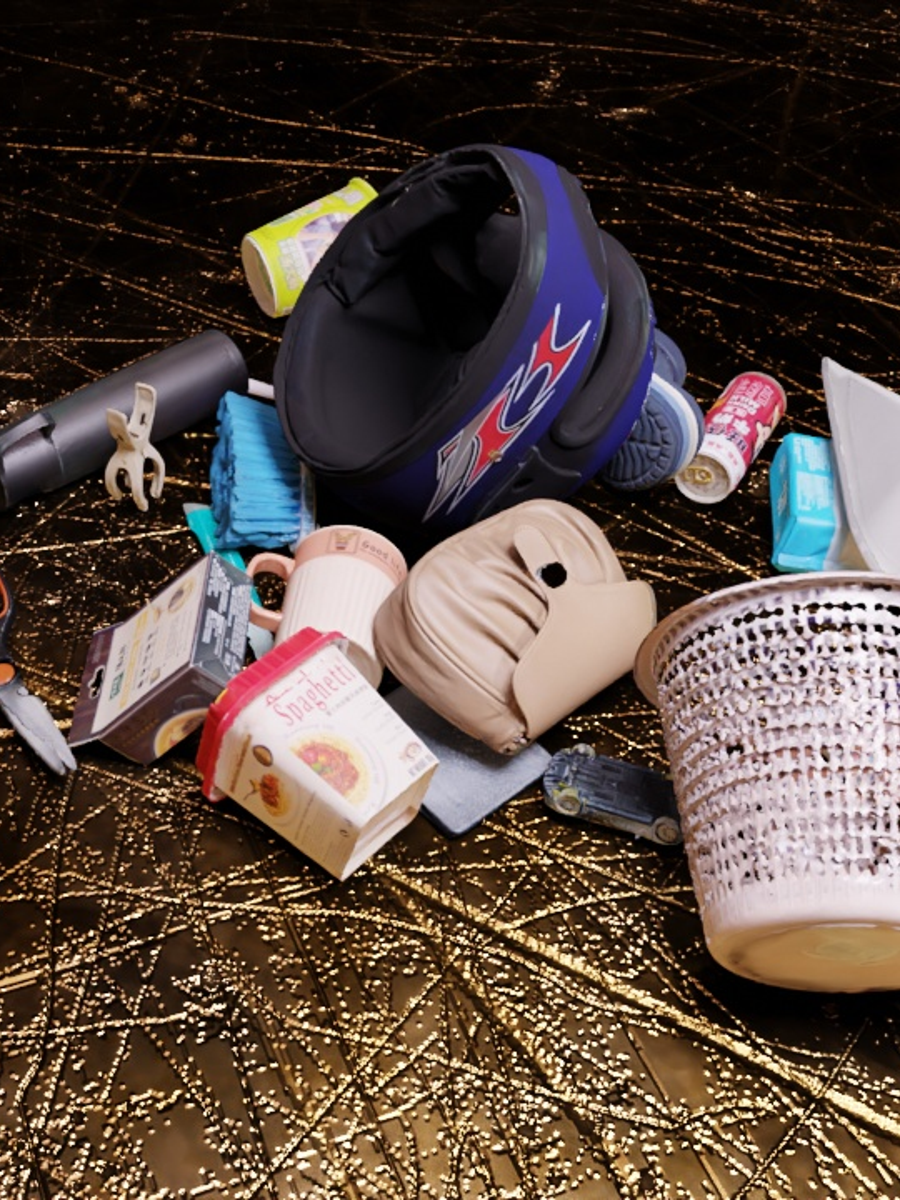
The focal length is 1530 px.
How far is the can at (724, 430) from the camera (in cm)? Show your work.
Endpoints: (770, 376), (689, 499)
True size ~ 12.3 cm
Size in pixels = sqrt((770 - 689)**2 + (499 - 376)**2) = 147 px
Depth = focal length * true size / size in pixels = 1530 * 12.3 / 147 = 128.0 cm
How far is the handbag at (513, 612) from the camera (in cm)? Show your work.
Endpoints: (407, 688), (599, 526)
True size ~ 17.4 cm
Size in pixels = sqrt((599 - 407)**2 + (688 - 526)**2) = 251 px
Depth = focal length * true size / size in pixels = 1530 * 17.4 / 251 = 106.1 cm
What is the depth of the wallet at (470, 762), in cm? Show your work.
Endpoints: (384, 696), (548, 766)
True size ~ 12.2 cm
Size in pixels = sqrt((548 - 384)**2 + (766 - 696)**2) = 178 px
Depth = focal length * true size / size in pixels = 1530 * 12.2 / 178 = 104.9 cm
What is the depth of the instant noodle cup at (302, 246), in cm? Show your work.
Endpoints: (361, 178), (262, 312)
True size ~ 15.5 cm
Size in pixels = sqrt((361 - 262)**2 + (312 - 178)**2) = 167 px
Depth = focal length * true size / size in pixels = 1530 * 15.5 / 167 = 142.0 cm
